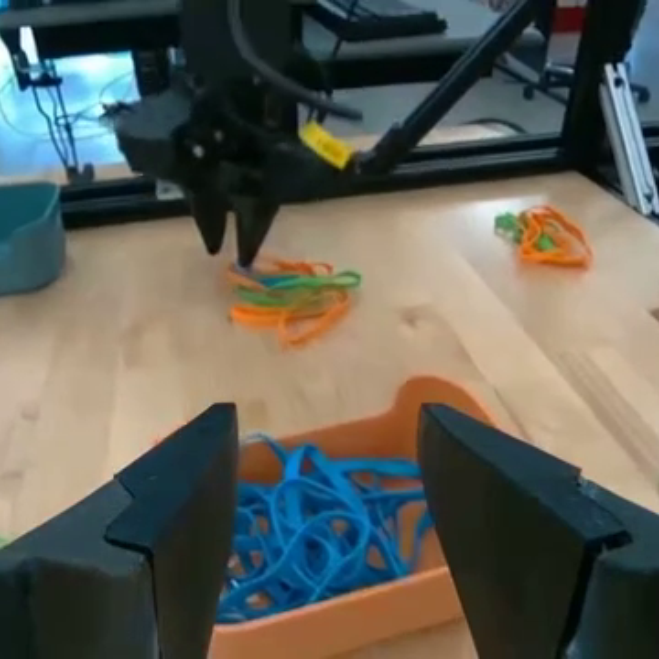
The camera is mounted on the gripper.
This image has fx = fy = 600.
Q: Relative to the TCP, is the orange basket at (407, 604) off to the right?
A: yes
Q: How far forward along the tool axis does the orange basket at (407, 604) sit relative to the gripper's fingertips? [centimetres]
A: 6.9
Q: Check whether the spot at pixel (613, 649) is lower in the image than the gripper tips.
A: yes
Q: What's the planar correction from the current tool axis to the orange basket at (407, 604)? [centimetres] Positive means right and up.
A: 3.5, -10.8
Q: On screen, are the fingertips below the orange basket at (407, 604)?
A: no
